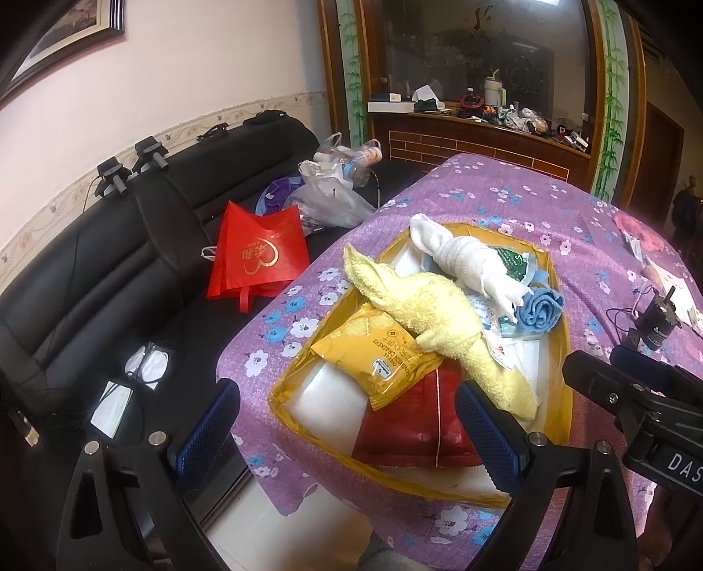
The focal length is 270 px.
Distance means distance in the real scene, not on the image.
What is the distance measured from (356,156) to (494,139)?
66.7 cm

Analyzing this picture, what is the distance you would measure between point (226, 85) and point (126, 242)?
92.0 cm

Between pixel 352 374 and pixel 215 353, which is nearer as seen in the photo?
pixel 352 374

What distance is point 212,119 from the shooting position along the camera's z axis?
948mm

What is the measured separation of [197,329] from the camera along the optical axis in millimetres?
717

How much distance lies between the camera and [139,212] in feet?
2.22

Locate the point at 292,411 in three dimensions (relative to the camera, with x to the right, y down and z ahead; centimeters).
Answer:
(-4.0, 7.9, 18.3)

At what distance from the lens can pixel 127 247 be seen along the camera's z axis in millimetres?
654

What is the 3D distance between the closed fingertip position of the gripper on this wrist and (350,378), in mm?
79

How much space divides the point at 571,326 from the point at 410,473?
0.25 meters

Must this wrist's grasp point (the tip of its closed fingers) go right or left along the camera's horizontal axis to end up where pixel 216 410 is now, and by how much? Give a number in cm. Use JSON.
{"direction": "left", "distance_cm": 4.6}

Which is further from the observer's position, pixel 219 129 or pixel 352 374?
pixel 219 129

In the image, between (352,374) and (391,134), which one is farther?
(391,134)

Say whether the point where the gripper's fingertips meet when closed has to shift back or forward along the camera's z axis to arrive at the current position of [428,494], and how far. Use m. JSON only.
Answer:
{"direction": "back", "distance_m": 0.024}

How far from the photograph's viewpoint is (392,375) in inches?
6.23

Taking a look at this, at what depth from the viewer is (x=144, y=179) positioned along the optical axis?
2.245 ft

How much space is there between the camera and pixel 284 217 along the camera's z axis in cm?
79.2

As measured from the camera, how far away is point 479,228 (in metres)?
0.30

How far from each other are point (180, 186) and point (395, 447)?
3.419 feet

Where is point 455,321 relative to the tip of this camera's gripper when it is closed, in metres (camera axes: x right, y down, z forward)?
(0.066, -0.024, 0.025)

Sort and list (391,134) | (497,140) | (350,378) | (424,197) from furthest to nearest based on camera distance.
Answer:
(391,134) → (497,140) → (424,197) → (350,378)

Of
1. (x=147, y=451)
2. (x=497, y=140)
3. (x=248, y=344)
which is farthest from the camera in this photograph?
(x=497, y=140)

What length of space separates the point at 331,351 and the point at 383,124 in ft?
4.83

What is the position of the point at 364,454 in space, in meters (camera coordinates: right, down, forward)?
(0.010, 0.095, 0.150)

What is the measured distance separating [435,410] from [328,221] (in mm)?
905

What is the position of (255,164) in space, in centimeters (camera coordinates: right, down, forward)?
(-40.1, -60.9, 102.7)

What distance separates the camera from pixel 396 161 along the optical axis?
1.30 meters
